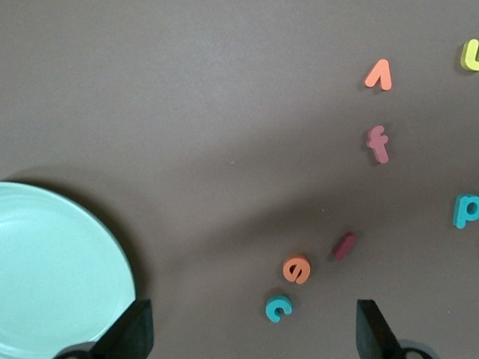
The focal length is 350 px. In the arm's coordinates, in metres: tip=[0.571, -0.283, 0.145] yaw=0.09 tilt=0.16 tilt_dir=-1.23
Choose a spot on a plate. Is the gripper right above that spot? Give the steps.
Plate: pixel (61, 279)
Going straight down, the gripper lands at: (259, 205)
Gap right in the image ≈ -0.180 m
Gap up in the image ≈ -0.062 m
Image right, in the arm's axes = (cos(yaw), sin(yaw)) = (cos(0.09), sin(0.09)) = (0.996, 0.090)
Image up, in the arm's axes = (-sin(yaw), cos(yaw)) = (-0.090, 0.996)
Move = gap right * image right + gap up * image up = -0.180 * (0.996, 0.090) + (-0.062) * (-0.090, 0.996) = (-0.174, -0.078) m
New position = tip + move = (0.571, -0.283) + (-0.174, -0.078) = (0.397, -0.361) m
Distance to move = sqrt((-0.174)^2 + (-0.078)^2) = 0.191 m
Lined up (within 0.02 m)? 0.191 >= 0.02, so no
